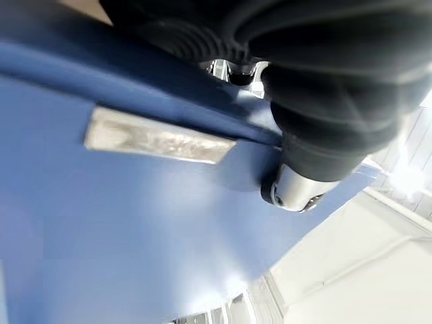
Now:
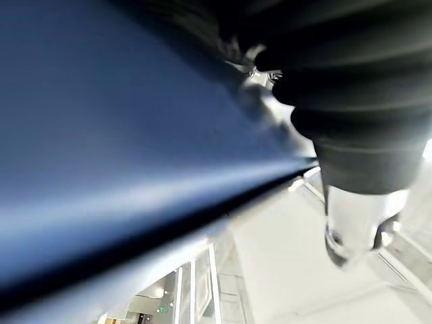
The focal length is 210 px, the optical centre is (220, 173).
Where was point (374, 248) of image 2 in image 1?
on the gripper
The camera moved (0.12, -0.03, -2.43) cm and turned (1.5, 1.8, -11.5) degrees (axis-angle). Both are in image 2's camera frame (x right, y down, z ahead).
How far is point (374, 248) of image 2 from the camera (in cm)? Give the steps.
Same point in image 1: it moves with the camera, so can't triangulate
Depth ≈ 11.3 cm
